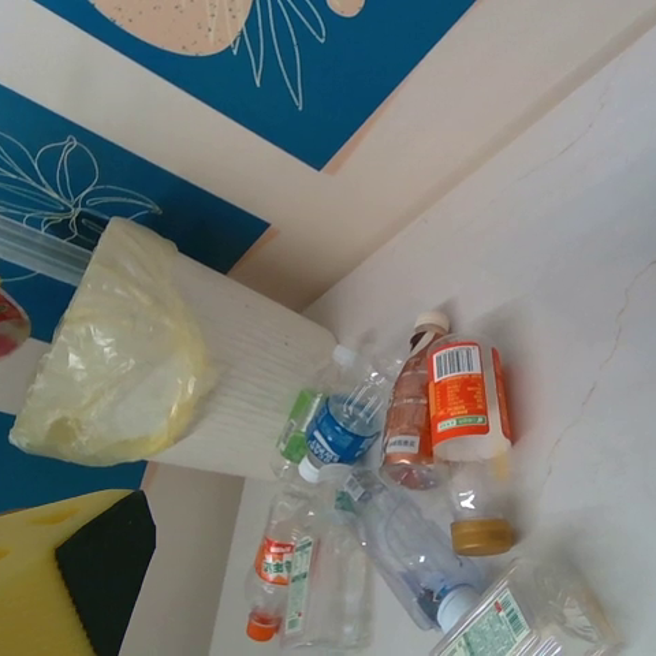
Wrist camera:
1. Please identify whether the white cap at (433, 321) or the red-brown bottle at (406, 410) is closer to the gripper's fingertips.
The red-brown bottle.
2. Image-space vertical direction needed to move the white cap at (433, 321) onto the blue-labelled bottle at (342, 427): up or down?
Down.
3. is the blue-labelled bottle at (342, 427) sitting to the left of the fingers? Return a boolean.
True
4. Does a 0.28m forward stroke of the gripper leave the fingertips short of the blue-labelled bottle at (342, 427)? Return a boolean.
True
